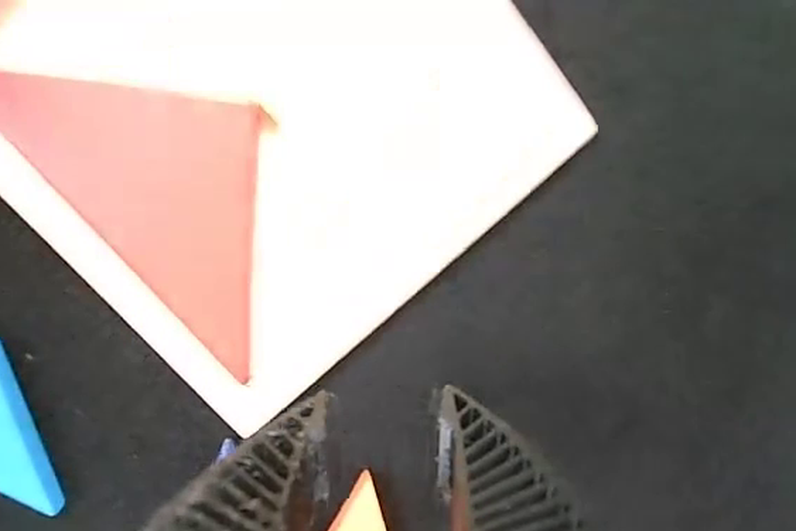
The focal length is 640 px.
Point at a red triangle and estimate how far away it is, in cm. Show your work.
Pixel: (156, 170)
Edge pixels: (92, 227), (221, 103)
Size in pixels = √((221 - 92)² + (227 - 103)²) = 179 px
Real size ≈ 4.4 cm
Depth = focal length × real size / size in pixels = 640 × 4.4 / 179 = 15.7 cm
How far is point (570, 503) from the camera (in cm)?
9.8
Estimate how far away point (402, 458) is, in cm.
18.3
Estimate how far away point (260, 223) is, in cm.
16.3
